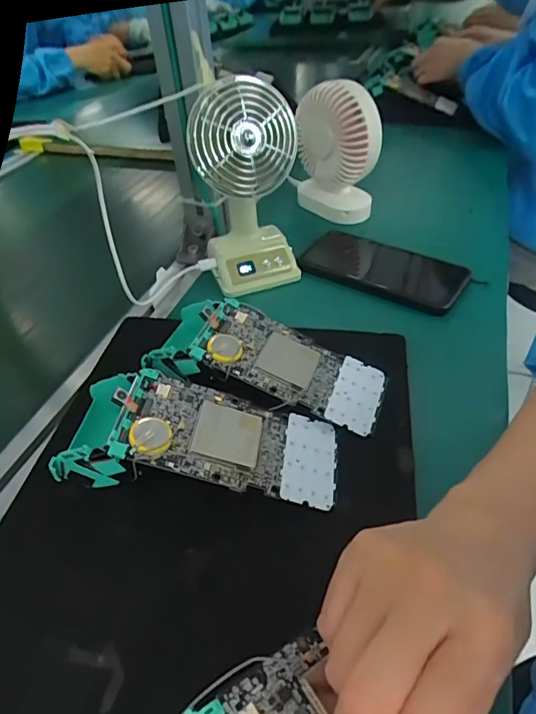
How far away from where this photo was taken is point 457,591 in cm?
16.9

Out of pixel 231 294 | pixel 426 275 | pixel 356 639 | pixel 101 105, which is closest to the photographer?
pixel 356 639

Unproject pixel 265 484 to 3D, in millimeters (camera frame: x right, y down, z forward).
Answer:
(-1, 75, 287)

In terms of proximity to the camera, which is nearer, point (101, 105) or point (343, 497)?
point (343, 497)

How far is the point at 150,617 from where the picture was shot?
0.251 m

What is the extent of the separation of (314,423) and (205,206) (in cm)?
29.9

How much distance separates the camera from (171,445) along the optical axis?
0.940ft

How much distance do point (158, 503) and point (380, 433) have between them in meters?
0.152

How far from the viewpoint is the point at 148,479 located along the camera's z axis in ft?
0.974

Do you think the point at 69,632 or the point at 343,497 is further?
the point at 343,497

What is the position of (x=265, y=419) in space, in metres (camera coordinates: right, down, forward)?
(-0.001, 0.041, 0.321)

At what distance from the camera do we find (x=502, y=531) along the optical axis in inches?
8.40

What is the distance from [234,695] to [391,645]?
67 millimetres

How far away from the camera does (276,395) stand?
1.088ft

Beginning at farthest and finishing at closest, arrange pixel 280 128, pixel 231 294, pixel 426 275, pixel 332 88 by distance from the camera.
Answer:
pixel 426 275 → pixel 332 88 → pixel 231 294 → pixel 280 128

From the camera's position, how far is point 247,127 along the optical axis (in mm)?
401

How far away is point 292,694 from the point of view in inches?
7.58

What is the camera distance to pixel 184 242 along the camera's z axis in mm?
550

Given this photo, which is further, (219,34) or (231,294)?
(219,34)

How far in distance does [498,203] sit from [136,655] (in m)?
0.814

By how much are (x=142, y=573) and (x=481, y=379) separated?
1.124ft

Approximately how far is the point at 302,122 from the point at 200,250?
0.187 m

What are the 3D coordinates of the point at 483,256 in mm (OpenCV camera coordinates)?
(398, -186, 899)
